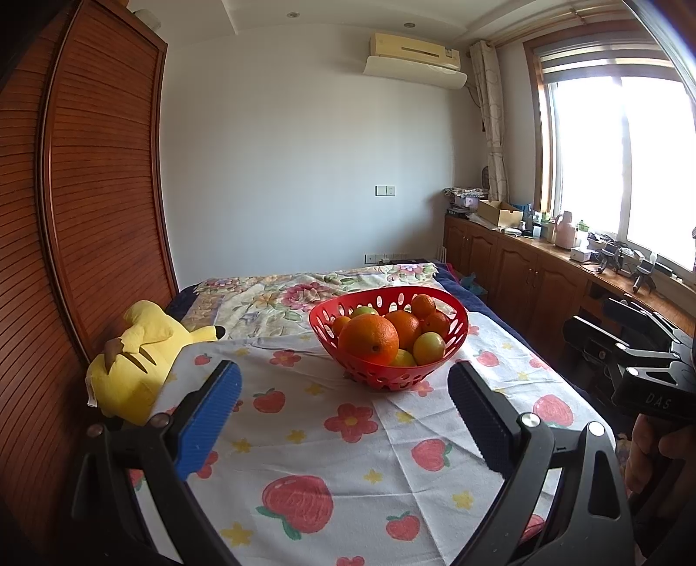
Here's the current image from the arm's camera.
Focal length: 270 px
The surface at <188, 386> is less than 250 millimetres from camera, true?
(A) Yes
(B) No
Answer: B
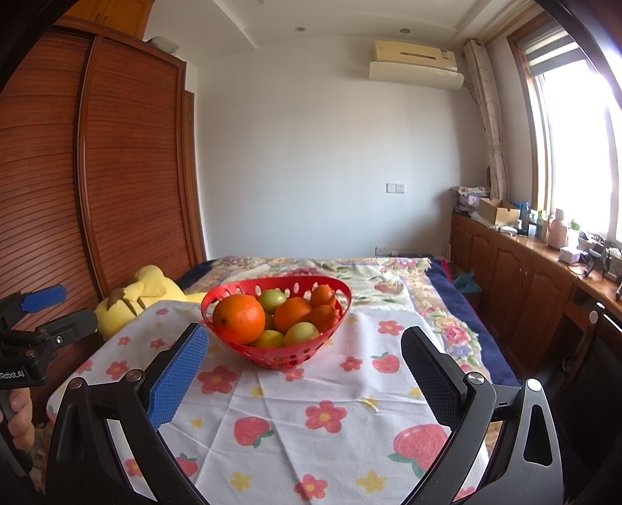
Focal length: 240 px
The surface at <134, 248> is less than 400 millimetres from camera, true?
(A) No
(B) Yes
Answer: A
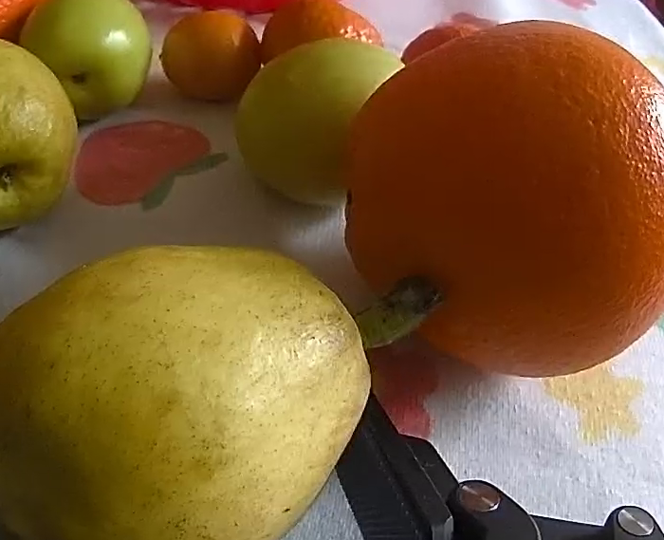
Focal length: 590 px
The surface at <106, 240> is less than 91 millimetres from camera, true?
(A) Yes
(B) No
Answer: B
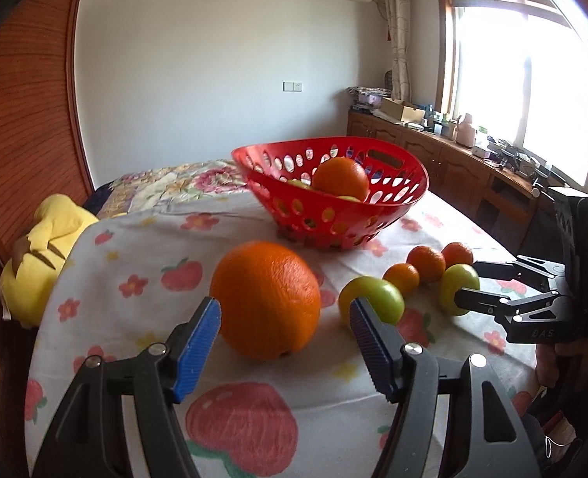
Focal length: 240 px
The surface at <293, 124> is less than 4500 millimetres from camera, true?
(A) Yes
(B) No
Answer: A
